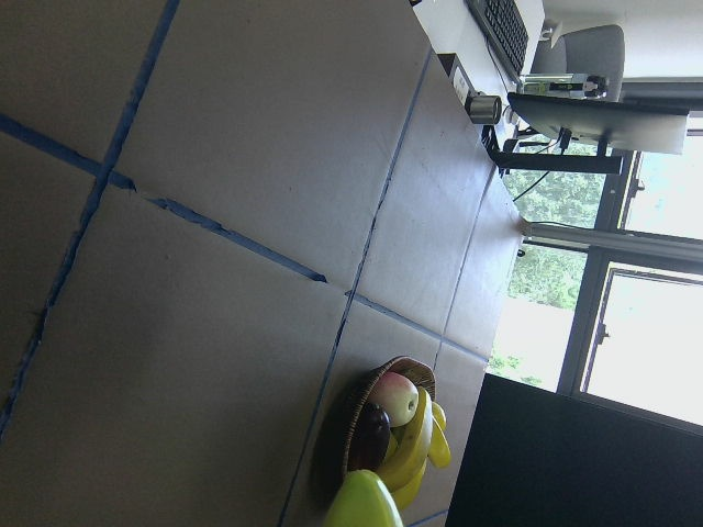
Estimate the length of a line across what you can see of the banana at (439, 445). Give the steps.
Real size ≈ 6.4 cm
Opposite edges: (439, 425), (439, 467)
Size in pixels = 467 - 425 = 42 px
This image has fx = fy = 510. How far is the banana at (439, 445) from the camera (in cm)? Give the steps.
Depth = focal length · real size / size in pixels = 510 · 6.4 / 42 = 77.7 cm
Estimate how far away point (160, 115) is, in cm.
40.6
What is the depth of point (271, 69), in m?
0.50
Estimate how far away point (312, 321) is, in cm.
63.7
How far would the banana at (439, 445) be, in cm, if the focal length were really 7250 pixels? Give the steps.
Depth = focal length · real size / size in pixels = 7250 · 6.4 / 42 = 1104.8 cm
